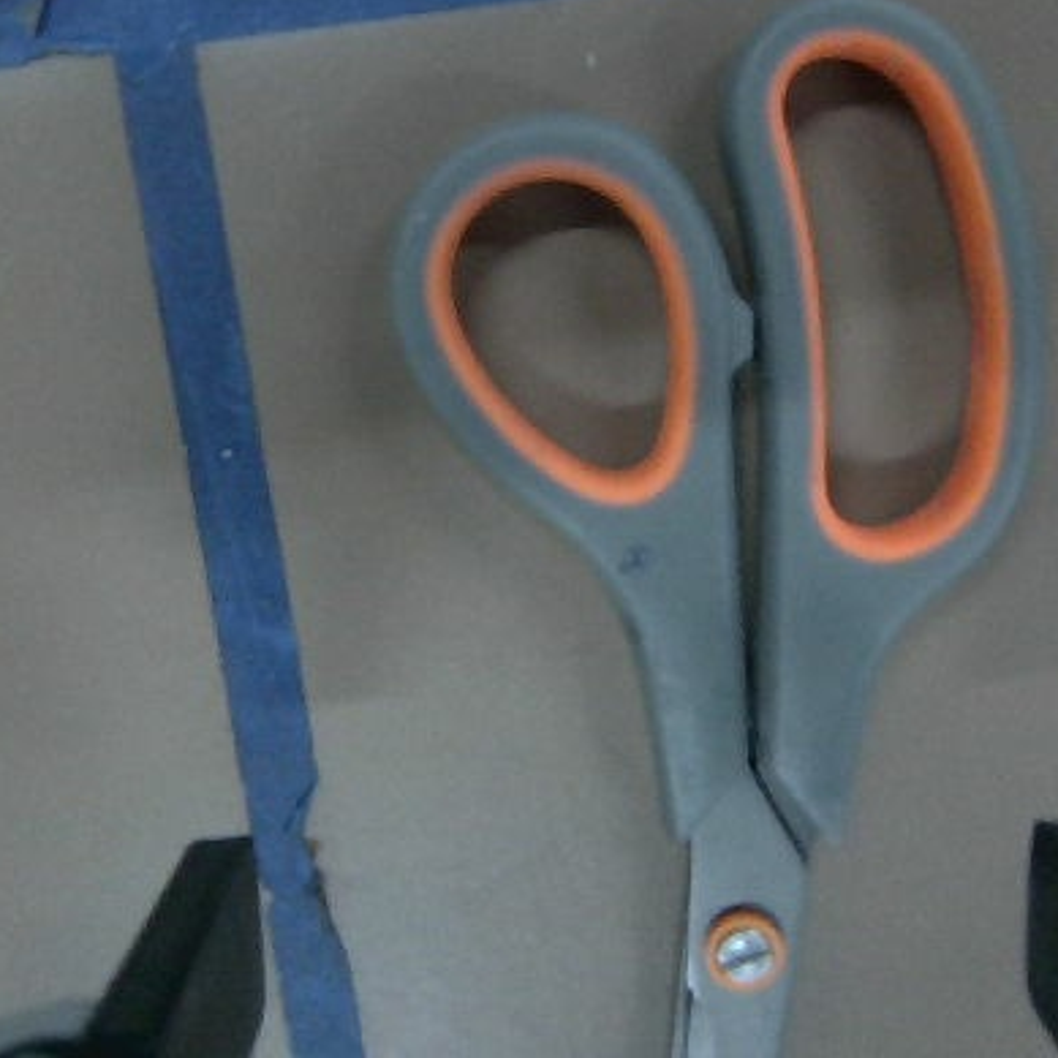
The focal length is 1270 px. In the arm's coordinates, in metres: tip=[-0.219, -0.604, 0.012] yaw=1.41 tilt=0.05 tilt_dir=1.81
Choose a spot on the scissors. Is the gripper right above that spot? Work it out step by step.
Scissors: pixel (757, 692)
Spot straight below the gripper: (624, 822)
Gap right in the picture: about 0.017 m
Gap up in the picture: about 0.019 m
Picture right, in the arm's axes = (cos(yaw), sin(yaw)) = (cos(1.41), sin(1.41)) = (0.160, 0.987)
Picture up, in the arm's axes = (-sin(yaw), cos(yaw)) = (-0.987, 0.160)
Move = gap right * picture right + gap up * picture up = 0.017 * (0.160, 0.987) + 0.019 * (-0.987, 0.160) = (-0.016, 0.020) m
Target = tip + move = (-0.219, -0.604) + (-0.016, 0.020) = (-0.235, -0.584) m
Length of the move = sqrt((-0.016)^2 + 0.020^2) = 0.026 m
Lined up (within 0.02 m)? 0.026 >= 0.02, so no
